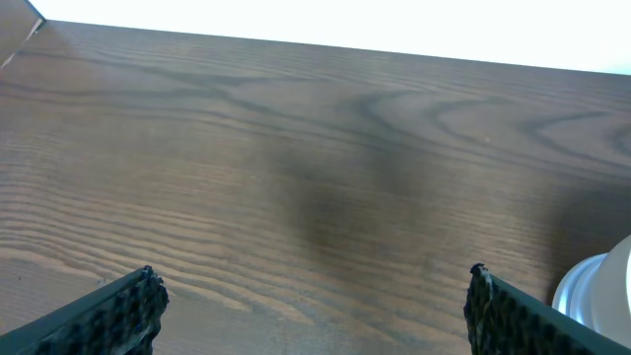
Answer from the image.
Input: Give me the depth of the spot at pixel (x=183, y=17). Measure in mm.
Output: Around 452 millimeters.
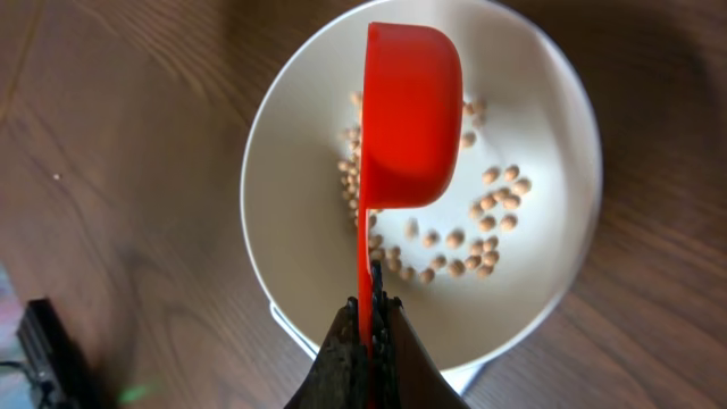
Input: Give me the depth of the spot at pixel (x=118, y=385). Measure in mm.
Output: Around 427 millimeters.
